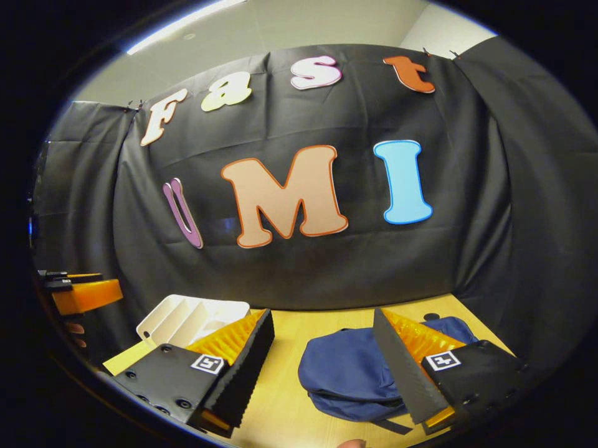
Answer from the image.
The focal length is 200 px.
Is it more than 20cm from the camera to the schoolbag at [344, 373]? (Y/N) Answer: Y
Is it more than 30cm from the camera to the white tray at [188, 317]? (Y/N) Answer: Y
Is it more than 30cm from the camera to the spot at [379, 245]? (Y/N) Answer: Y
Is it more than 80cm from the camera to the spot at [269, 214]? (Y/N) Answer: N
